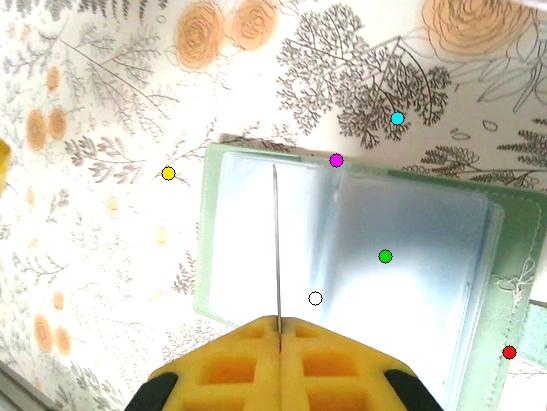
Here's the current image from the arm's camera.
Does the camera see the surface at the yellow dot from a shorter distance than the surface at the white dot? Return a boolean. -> false
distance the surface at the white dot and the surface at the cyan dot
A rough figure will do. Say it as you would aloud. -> four inches
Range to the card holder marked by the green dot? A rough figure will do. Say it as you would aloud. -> six inches
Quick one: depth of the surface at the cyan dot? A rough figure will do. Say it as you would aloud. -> six inches
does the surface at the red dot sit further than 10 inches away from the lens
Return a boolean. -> false
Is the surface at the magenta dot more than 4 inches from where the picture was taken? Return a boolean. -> true
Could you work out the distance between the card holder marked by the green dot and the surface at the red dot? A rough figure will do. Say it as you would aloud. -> two inches
